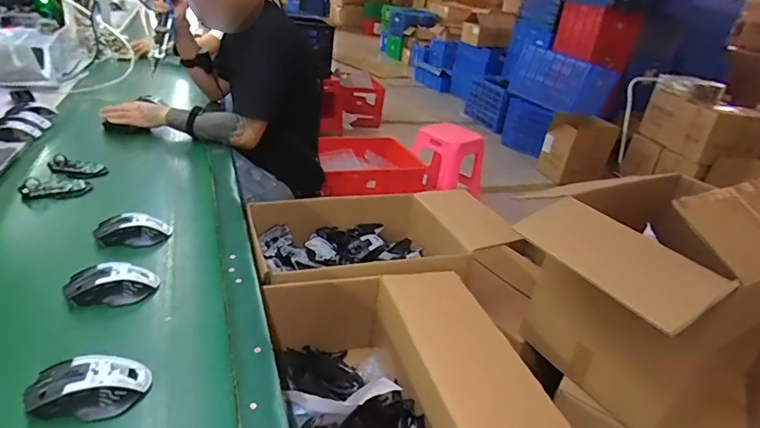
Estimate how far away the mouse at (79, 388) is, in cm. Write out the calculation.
Endpoints: (26, 388), (150, 388)
Physical size ≈ 13.7 cm
Size in pixels = 150 − 26 = 124 px
Focal length ≈ 450 px
Depth = focal length × physical size / size in pixels = 450 × 13.7 / 124 = 49.7 cm
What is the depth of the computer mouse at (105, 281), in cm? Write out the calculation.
Endpoints: (63, 285), (158, 288)
Physical size ≈ 13.6 cm
Size in pixels = √((158 − 63)² + (288 − 285)²) = 95 px
Depth = focal length × physical size / size in pixels = 450 × 13.6 / 95 = 64.4 cm
